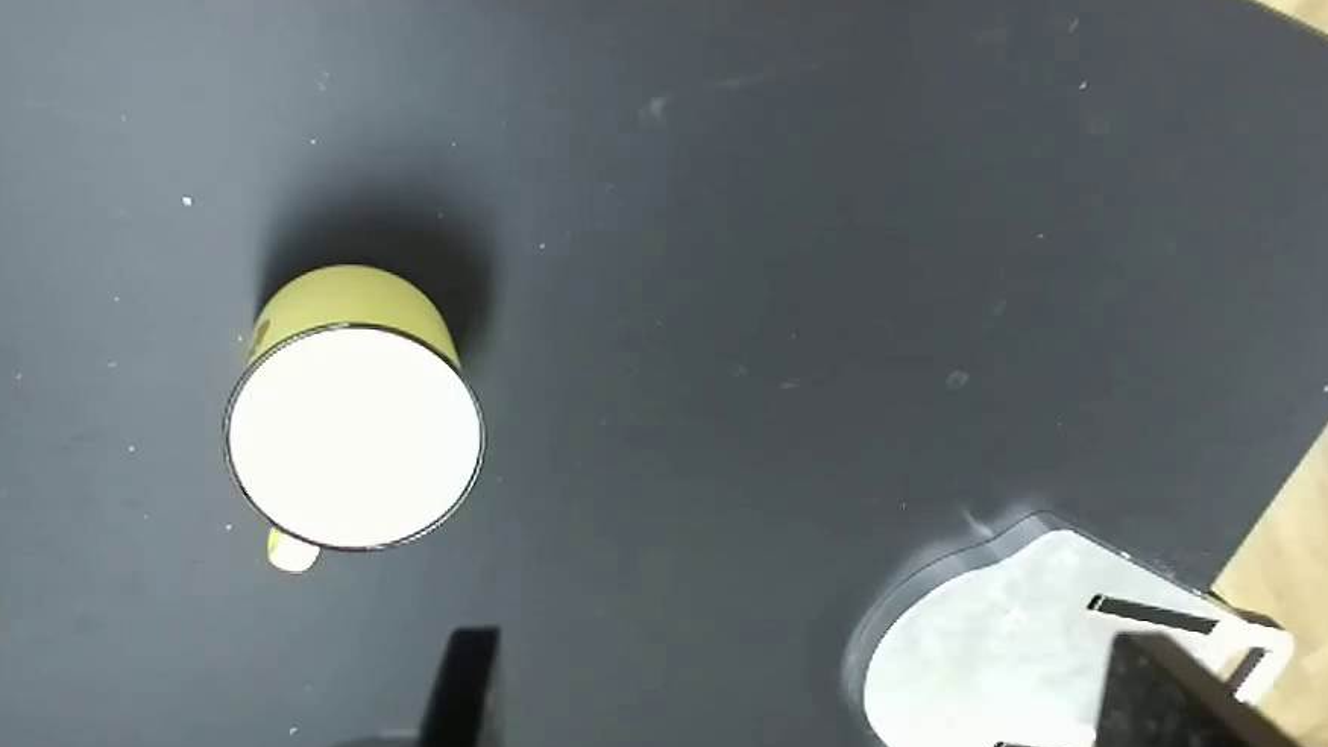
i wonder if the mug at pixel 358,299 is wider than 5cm yes
